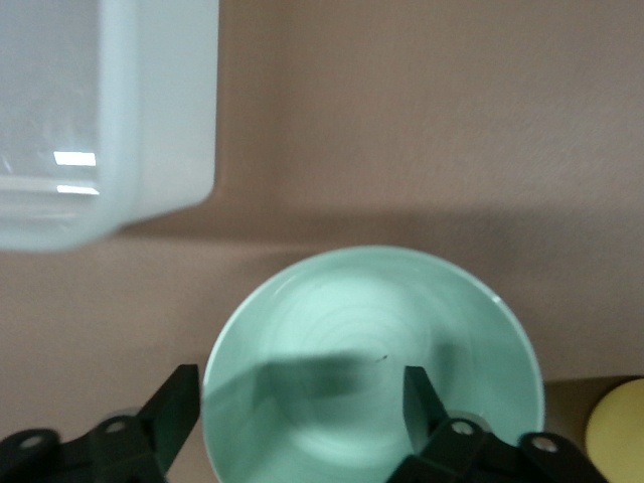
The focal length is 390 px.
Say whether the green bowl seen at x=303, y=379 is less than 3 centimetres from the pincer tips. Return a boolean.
true

